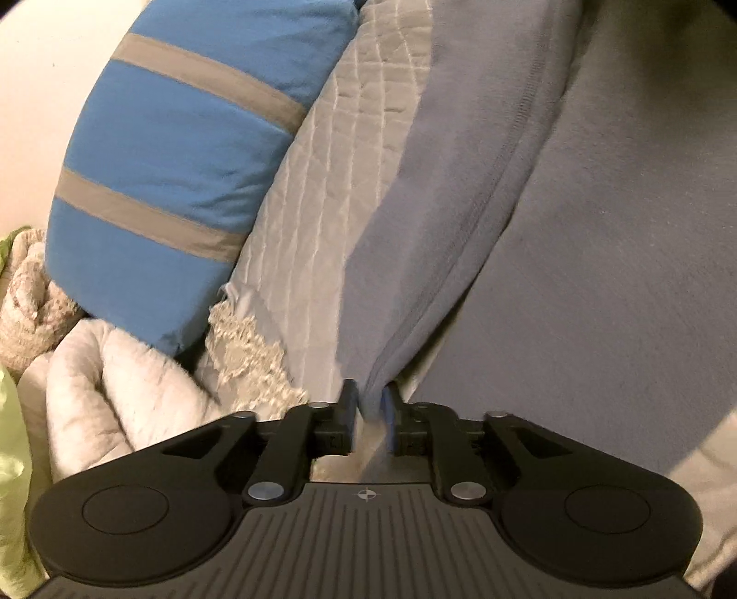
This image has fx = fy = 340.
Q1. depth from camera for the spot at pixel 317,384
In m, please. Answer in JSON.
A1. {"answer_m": 0.286}

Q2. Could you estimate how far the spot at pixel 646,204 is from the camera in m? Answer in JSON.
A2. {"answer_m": 0.095}

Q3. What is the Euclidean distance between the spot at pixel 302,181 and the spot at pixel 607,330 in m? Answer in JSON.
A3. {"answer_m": 0.363}

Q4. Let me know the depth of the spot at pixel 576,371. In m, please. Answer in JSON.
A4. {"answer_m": 0.115}

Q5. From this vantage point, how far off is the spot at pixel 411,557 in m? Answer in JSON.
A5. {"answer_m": 0.042}

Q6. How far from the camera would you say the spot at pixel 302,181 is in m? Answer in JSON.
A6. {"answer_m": 0.385}

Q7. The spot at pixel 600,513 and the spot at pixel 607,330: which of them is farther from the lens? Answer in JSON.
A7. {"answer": "spot at pixel 607,330"}

